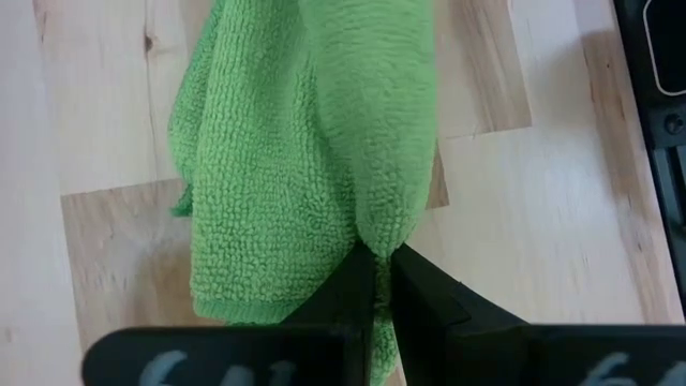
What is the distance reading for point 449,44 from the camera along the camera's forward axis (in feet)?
0.441

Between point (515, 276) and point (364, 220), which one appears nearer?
point (364, 220)

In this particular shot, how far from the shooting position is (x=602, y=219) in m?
0.140

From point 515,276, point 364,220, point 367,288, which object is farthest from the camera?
point 515,276

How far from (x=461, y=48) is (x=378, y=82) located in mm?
60

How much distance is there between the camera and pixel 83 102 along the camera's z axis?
0.112 metres

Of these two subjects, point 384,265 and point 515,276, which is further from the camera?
point 515,276

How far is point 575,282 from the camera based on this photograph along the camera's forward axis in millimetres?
136

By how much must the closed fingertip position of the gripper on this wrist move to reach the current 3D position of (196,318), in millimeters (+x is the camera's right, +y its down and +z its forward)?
(-59, 21, 4)

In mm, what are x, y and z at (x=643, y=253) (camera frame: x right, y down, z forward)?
(122, 23, 141)

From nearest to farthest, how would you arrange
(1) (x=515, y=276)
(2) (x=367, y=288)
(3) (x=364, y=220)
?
(2) (x=367, y=288) → (3) (x=364, y=220) → (1) (x=515, y=276)

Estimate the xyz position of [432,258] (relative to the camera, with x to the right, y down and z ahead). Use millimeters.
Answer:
(32, 23, 128)

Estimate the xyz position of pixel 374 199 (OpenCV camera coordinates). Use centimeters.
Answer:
(0.8, 0.1, 9.7)

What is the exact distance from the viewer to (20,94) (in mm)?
109

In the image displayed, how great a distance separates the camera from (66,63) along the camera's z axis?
112mm

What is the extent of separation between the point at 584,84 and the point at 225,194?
0.487ft

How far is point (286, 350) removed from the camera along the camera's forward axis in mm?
35

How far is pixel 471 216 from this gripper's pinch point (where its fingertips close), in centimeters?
4.5

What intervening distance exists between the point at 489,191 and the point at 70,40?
0.155 metres

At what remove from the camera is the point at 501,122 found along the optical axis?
0.446ft

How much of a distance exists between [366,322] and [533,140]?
0.367ft

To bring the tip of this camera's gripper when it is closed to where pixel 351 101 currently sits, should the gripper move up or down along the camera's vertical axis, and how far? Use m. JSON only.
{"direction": "up", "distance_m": 0.046}

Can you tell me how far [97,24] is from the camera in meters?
0.114

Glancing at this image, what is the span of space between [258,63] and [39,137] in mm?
74

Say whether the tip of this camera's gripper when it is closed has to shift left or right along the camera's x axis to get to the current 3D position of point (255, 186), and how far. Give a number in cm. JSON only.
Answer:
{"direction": "left", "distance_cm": 3.8}

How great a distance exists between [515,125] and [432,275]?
0.286ft

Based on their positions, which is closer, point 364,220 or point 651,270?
point 364,220
